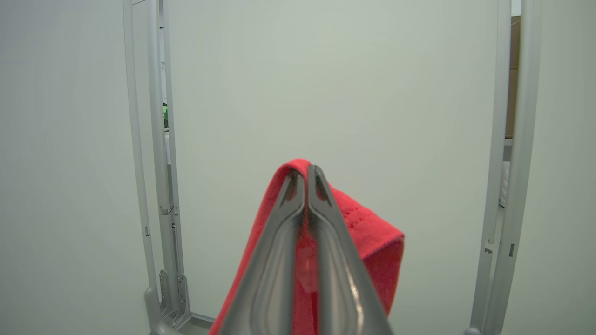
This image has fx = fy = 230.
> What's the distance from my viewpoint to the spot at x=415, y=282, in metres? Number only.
0.627
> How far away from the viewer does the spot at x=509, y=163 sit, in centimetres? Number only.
53.7
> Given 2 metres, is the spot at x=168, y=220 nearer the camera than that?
Yes.
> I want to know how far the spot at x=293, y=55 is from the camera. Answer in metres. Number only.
0.662
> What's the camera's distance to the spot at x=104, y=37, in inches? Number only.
23.9
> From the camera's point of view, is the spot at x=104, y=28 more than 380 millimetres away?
Yes.
